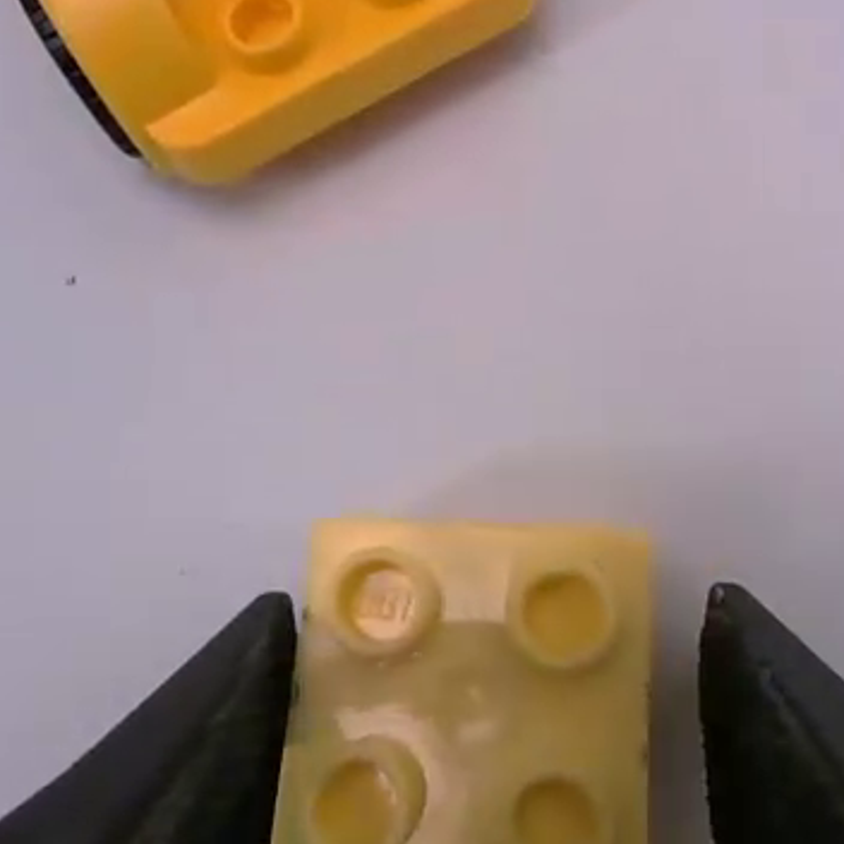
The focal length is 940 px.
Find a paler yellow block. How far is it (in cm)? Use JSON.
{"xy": [471, 713], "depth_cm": 8.1}
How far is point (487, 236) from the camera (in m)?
0.118
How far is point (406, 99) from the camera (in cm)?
12.6
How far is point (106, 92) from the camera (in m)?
0.102
